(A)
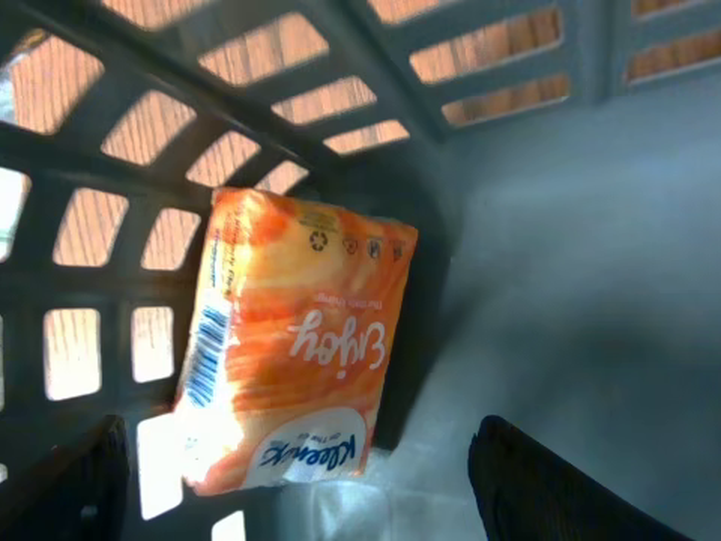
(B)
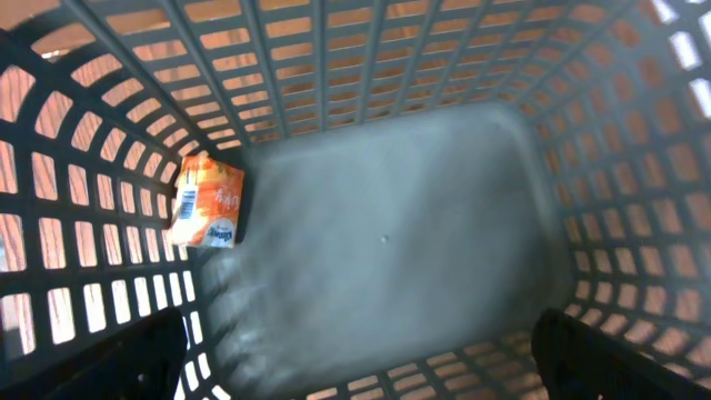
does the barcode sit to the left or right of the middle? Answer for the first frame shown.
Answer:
Left
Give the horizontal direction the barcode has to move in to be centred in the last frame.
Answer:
Right
